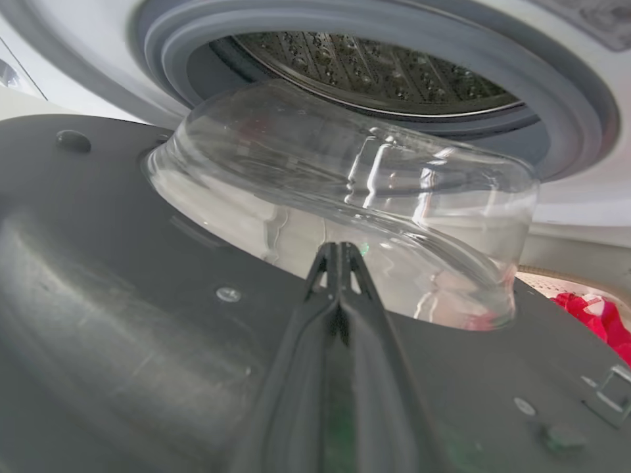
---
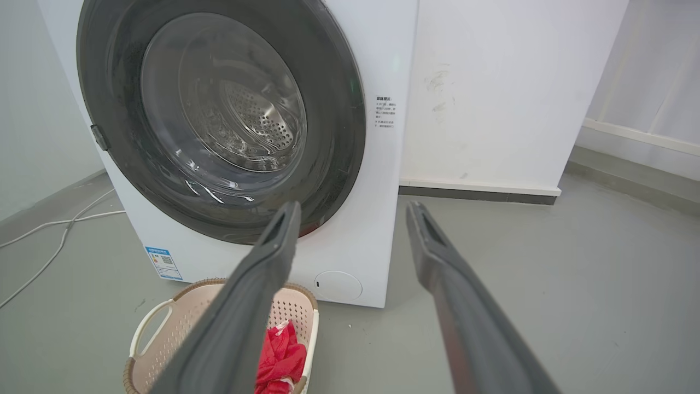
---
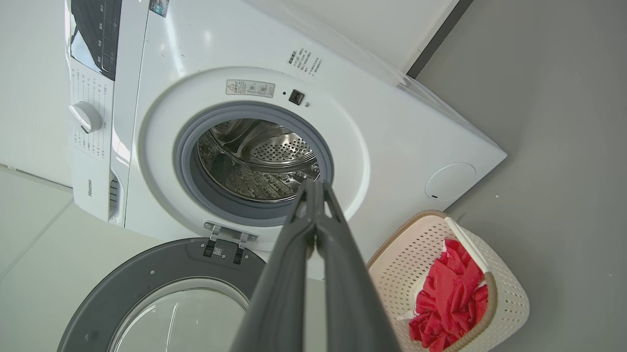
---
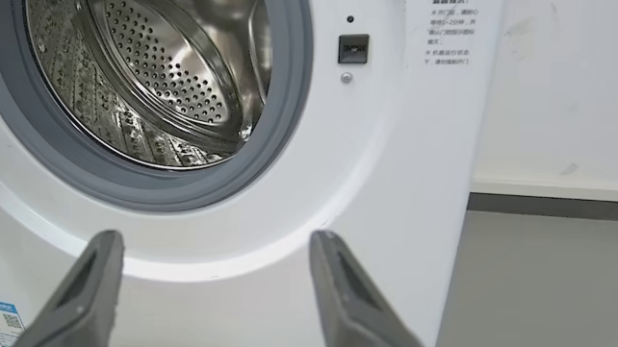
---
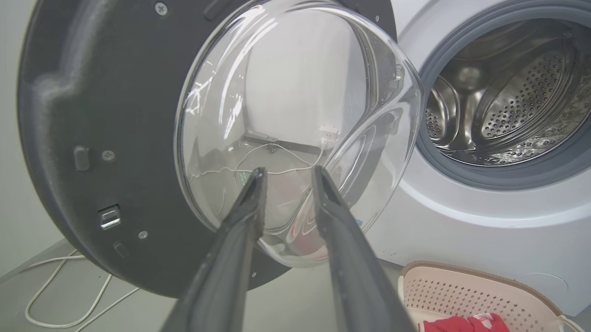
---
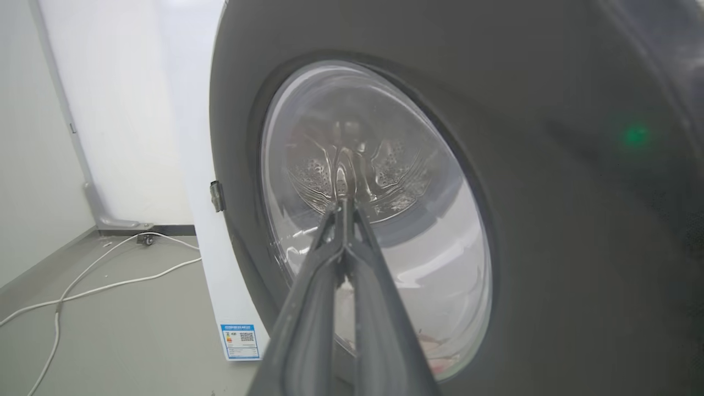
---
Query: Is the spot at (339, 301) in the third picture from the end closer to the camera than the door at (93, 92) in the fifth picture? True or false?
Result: True.
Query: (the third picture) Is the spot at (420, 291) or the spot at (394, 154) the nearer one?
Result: The spot at (394, 154).
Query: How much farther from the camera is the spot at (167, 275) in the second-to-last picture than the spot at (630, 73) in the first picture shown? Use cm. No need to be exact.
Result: 6 cm.
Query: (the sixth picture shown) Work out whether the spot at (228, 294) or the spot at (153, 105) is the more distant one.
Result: The spot at (153, 105).
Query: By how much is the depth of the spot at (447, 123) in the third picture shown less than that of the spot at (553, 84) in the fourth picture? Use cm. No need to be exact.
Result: 51 cm.
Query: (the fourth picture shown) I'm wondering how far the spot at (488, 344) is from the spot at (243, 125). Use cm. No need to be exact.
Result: 52 cm.
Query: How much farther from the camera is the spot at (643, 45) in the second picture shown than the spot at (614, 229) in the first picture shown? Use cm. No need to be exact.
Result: 67 cm.
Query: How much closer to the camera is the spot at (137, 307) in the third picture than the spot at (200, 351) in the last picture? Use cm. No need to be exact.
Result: 17 cm.
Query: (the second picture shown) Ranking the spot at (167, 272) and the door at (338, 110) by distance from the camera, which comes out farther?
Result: The spot at (167, 272).
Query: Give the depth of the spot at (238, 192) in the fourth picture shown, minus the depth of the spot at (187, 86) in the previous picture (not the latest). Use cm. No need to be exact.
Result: 31 cm.
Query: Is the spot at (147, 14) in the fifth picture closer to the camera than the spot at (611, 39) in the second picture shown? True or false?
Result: True.
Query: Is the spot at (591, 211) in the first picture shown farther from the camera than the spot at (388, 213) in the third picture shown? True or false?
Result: False.
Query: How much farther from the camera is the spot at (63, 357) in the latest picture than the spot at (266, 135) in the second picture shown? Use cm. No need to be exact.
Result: 10 cm.
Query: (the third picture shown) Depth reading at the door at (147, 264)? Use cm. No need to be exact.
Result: 52 cm.
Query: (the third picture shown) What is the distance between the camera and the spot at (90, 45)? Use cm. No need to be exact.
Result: 36 cm.
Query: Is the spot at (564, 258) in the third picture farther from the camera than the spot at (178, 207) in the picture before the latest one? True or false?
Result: True.
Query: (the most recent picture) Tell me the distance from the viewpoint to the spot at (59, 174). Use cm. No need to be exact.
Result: 88 cm.
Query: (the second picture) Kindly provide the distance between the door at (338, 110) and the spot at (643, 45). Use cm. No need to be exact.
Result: 152 cm.
